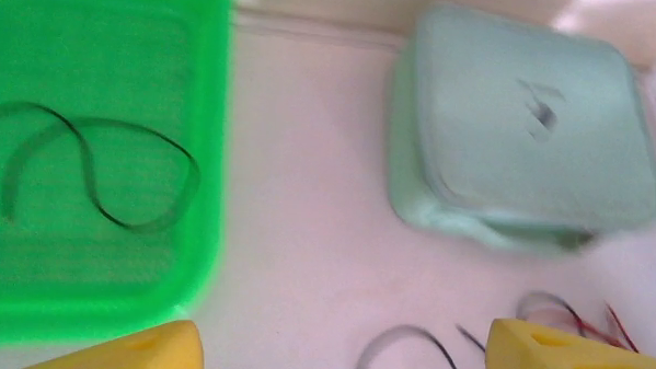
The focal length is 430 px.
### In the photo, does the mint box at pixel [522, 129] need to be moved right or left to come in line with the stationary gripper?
left

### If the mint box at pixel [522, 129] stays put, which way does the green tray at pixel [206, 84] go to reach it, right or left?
right

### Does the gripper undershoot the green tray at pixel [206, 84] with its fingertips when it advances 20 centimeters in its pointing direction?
yes

